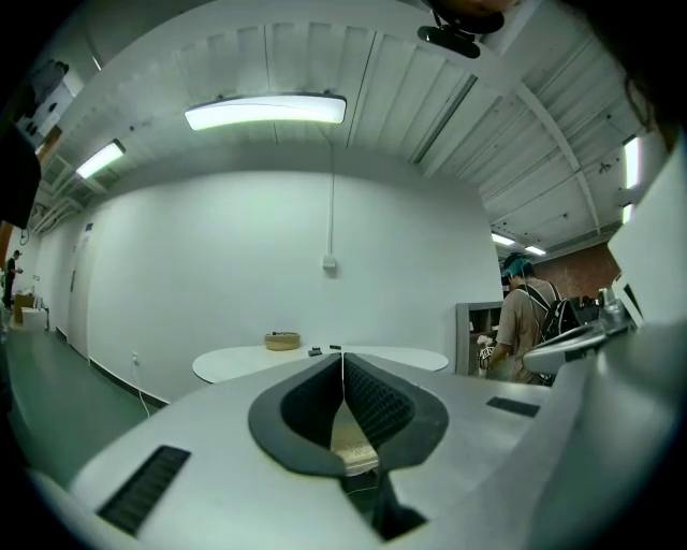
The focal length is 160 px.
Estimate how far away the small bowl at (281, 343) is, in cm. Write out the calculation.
Actual span ≈ 21.9 cm
Edges: (264, 341), (300, 341)
Span in pixels = 300 − 264 = 36 px
Depth = focal length × actual span ÷ span in pixels = 160 × 21.9 ÷ 36 = 97.3 cm
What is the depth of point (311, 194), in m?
1.310
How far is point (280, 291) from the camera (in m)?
1.102
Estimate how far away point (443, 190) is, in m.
1.640
